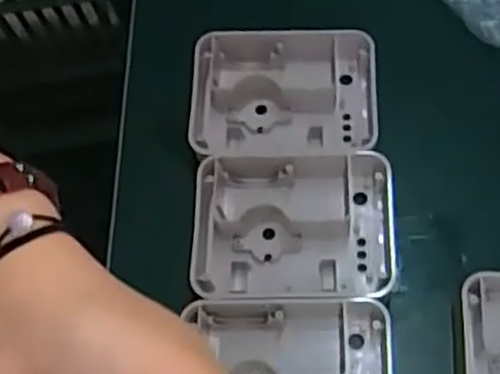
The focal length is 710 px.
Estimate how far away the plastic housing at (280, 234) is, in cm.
47.4
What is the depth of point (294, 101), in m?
0.491
